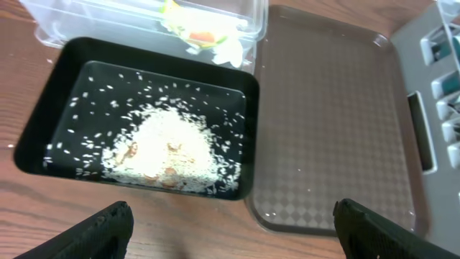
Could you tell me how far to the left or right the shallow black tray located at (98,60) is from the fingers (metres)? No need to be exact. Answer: The lateral shift required before the jaws line up with the shallow black tray located at (98,60) is 0.20 meters to the left.
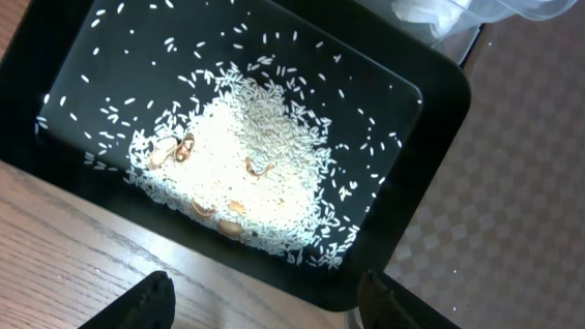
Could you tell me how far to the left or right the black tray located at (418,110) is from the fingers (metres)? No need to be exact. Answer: The lateral shift required before the jaws line up with the black tray located at (418,110) is 0.12 meters to the right.
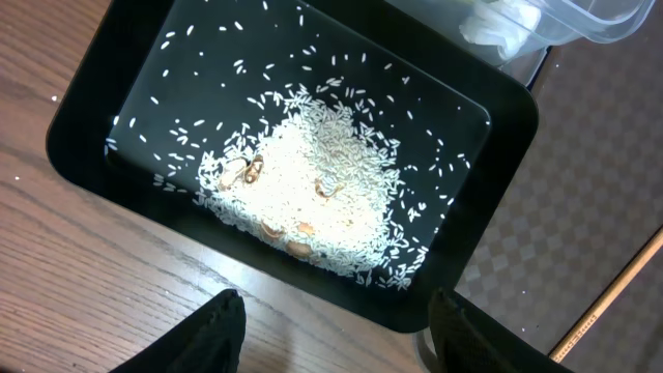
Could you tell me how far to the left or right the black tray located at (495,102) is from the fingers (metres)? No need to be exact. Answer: The lateral shift required before the jaws line up with the black tray located at (495,102) is 0.12 meters to the right.
